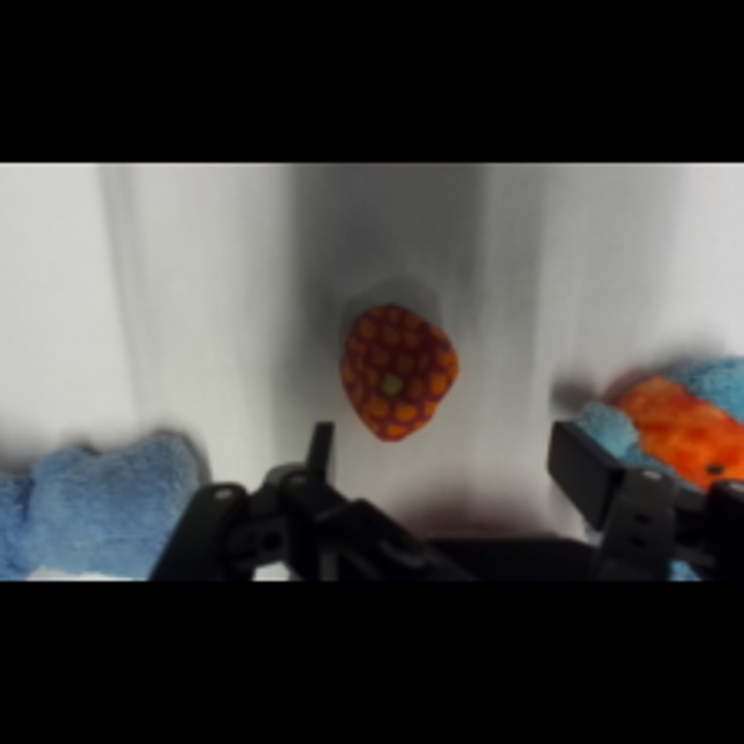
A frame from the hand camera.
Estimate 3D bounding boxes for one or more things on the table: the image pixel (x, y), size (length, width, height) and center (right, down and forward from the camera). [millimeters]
1. orange patterned toy: [396, 370]; [63, 55, 53]; [9, -3, 222] mm

